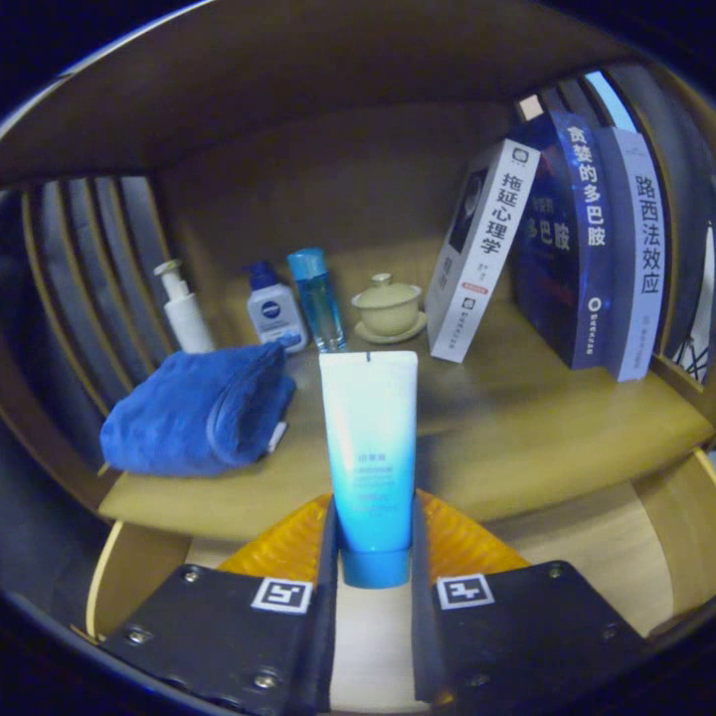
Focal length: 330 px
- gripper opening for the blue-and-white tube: 33 millimetres
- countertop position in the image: column 568, row 438
